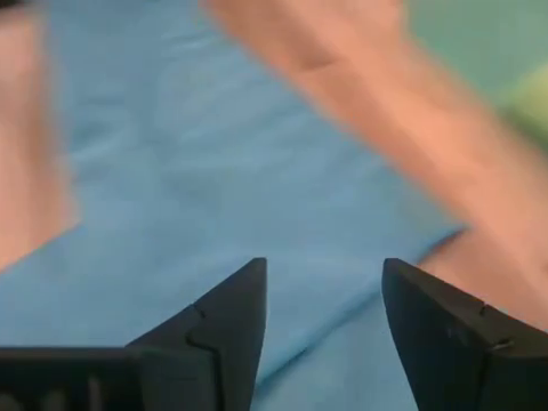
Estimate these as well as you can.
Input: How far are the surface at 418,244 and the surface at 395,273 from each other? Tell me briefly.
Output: Somewhere around 5.6 in.
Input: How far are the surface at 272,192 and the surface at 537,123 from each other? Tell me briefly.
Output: Somewhere around 7.6 in.
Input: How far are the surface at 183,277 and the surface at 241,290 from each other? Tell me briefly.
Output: Somewhere around 6.2 in.
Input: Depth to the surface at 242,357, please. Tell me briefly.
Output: The surface at 242,357 sits about 2.9 in away.
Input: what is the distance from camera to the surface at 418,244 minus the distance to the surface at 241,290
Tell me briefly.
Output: It's 5.6 in deeper.
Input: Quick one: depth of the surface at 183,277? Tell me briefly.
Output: Around 9.0 in.
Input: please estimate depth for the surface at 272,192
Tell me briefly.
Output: Close to 10.2 in.
